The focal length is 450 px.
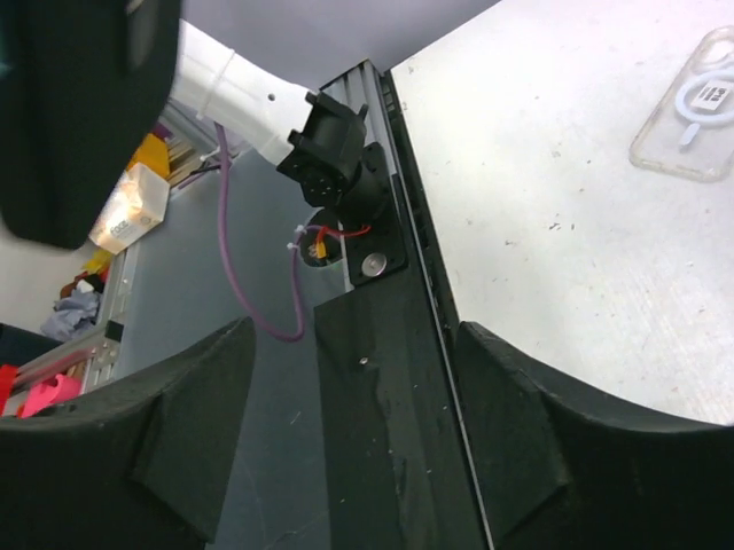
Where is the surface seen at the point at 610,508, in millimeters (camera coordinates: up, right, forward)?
(-33, 34, 62)

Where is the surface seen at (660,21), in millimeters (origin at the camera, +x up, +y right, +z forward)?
(253, 295, 447)

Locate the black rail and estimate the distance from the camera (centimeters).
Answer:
(390, 378), 42.7 centimeters

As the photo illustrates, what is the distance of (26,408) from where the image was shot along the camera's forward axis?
2.559 ft

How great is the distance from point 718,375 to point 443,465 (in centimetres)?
20.5

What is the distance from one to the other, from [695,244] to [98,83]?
39.9 centimetres

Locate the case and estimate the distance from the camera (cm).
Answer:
[699, 103], 38.8 cm

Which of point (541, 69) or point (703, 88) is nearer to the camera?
point (703, 88)

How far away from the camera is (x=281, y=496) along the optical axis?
1.414 ft

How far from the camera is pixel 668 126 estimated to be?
0.394 m

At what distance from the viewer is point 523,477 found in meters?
0.090

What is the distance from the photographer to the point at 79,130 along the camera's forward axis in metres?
0.072

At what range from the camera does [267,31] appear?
644mm

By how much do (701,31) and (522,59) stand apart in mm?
170

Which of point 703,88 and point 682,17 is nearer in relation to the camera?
point 703,88

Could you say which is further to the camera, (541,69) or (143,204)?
(143,204)

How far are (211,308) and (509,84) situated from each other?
18.65 inches

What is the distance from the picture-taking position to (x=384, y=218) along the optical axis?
1.683ft

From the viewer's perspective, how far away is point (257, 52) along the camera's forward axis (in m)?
0.667
